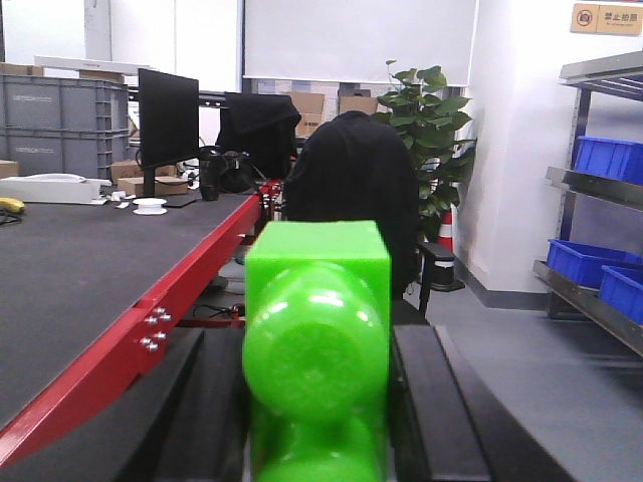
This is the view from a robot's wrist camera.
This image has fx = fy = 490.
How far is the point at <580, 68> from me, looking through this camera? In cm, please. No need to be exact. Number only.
235

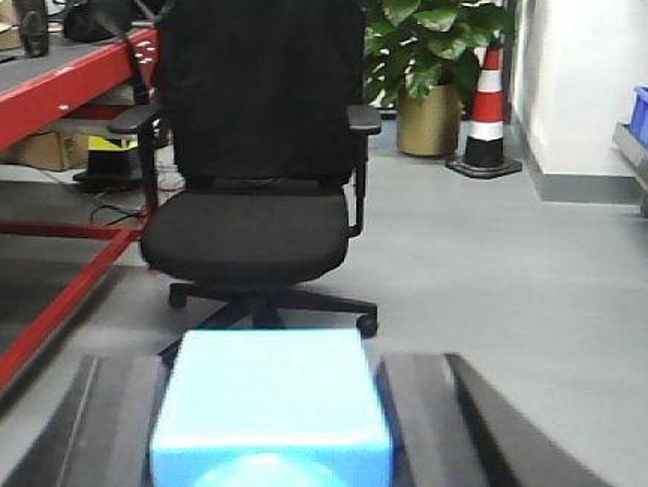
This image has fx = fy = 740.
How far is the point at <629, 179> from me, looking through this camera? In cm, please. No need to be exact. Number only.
274

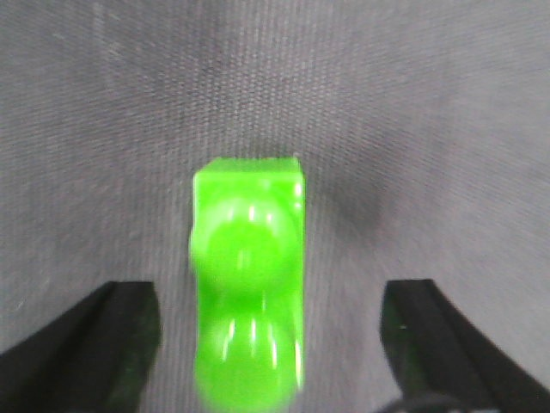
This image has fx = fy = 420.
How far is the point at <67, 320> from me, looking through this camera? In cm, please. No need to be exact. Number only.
9

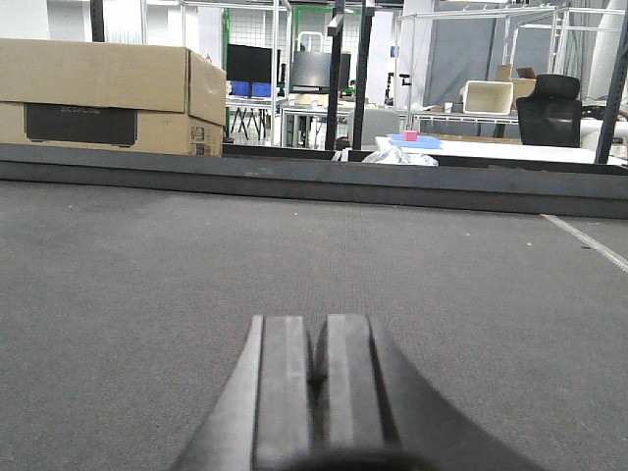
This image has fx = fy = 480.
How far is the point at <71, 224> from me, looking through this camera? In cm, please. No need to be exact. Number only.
76

